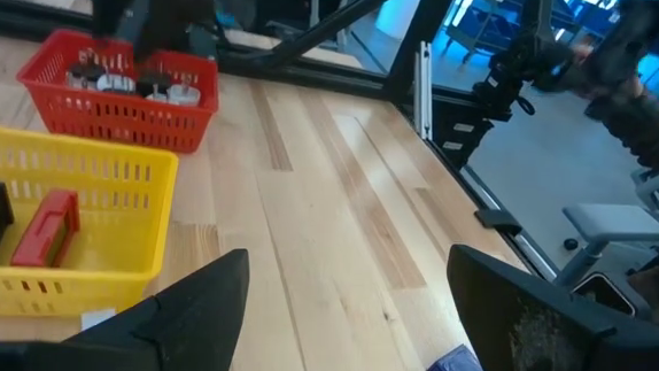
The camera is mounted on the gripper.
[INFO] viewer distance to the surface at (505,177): 2528 millimeters.
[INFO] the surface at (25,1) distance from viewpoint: 468 millimeters.
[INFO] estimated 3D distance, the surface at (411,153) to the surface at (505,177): 2273 millimeters.
